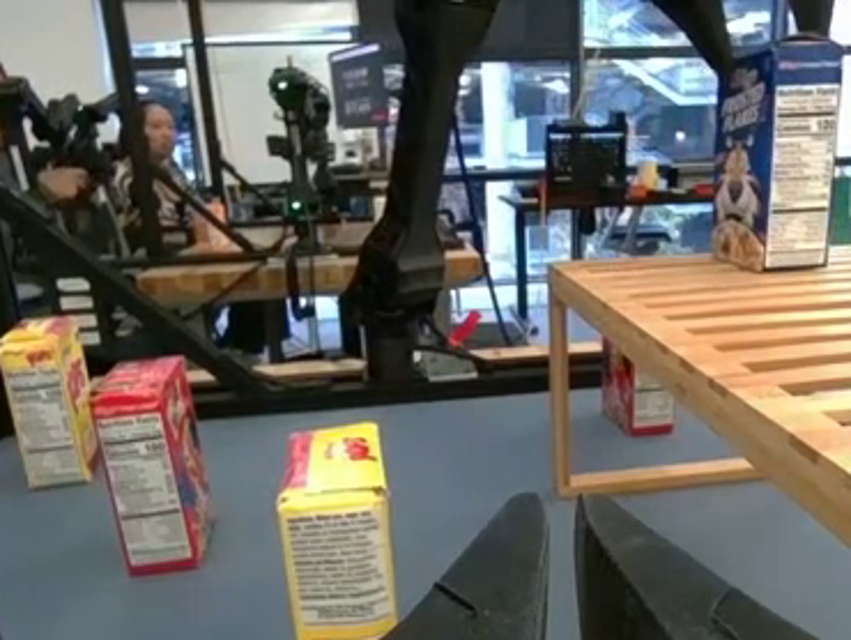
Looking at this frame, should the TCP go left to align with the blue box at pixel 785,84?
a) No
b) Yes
a
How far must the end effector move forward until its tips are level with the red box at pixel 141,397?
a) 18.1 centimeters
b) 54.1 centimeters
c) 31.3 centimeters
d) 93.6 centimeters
c
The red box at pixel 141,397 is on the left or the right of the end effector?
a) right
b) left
b
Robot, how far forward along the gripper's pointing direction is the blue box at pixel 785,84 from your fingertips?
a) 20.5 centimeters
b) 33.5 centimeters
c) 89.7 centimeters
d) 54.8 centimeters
b
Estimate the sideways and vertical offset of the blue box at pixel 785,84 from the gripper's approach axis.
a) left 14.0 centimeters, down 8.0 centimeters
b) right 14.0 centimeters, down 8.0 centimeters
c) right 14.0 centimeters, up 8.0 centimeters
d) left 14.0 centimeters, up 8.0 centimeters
c
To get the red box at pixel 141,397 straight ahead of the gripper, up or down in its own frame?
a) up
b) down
b
